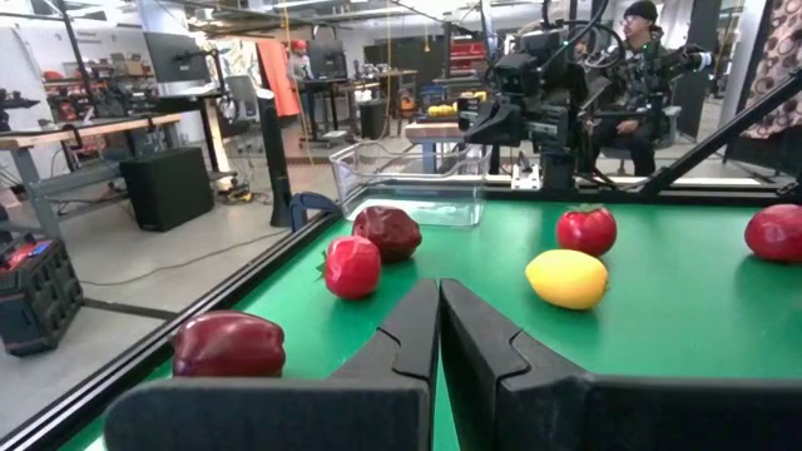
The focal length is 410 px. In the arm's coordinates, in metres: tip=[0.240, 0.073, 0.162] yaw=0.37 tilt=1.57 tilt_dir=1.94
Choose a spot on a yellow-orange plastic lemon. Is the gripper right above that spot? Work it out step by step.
Yellow-orange plastic lemon: at (567, 274)
Where the gripper would land: below the image
Offset right in the image: about 0.132 m
Offset up in the image: about 0.248 m
Image right, in the arm's axes = (cos(yaw), sin(yaw)) = (cos(0.37), sin(0.37)) = (0.932, 0.362)
Image up, in the arm's axes = (-sin(yaw), cos(yaw)) = (-0.362, 0.932)
Move = offset right * image right + offset up * image up = 0.132 * (0.932, 0.362) + 0.248 * (-0.362, 0.932) = (0.033, 0.279) m
Goal = tip + move = (0.240, 0.073) + (0.033, 0.279) = (0.273, 0.352) m
Distance to move = sqrt(0.033^2 + 0.279^2) = 0.281 m
Lined up (within 0.02 m)? 0.281 >= 0.02, so no
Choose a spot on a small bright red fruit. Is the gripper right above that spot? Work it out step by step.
Small bright red fruit: at (352, 256)
Where the gripper would land: below the image
Offset right in the image: about -0.074 m
Offset up in the image: about 0.289 m
Image right, in the arm's axes = (cos(yaw), sin(yaw)) = (cos(0.37), sin(0.37)) = (0.932, 0.362)
Image up, in the arm's axes = (-sin(yaw), cos(yaw)) = (-0.362, 0.932)
Move = offset right * image right + offset up * image up = -0.074 * (0.932, 0.362) + 0.289 * (-0.362, 0.932) = (-0.174, 0.243) m
Goal = tip + move = (0.240, 0.073) + (-0.174, 0.243) = (0.066, 0.316) m
Distance to move = sqrt((-0.174)^2 + 0.243^2) = 0.299 m
Lined up (within 0.02 m)? 0.299 >= 0.02, so no
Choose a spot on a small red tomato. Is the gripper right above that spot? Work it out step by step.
Small red tomato: at (585, 224)
Where the gripper would land: below the image
Offset right in the image: about 0.189 m
Offset up in the image: about 0.347 m
Image right, in the arm's axes = (cos(yaw), sin(yaw)) = (cos(0.37), sin(0.37)) = (0.932, 0.362)
Image up, in the arm's axes = (-sin(yaw), cos(yaw)) = (-0.362, 0.932)
Move = offset right * image right + offset up * image up = 0.189 * (0.932, 0.362) + 0.347 * (-0.362, 0.932) = (0.051, 0.392) m
Goal = tip + move = (0.240, 0.073) + (0.051, 0.392) = (0.291, 0.465) m
Distance to move = sqrt(0.051^2 + 0.392^2) = 0.395 m
Lined up (within 0.02 m)? 0.395 >= 0.02, so no
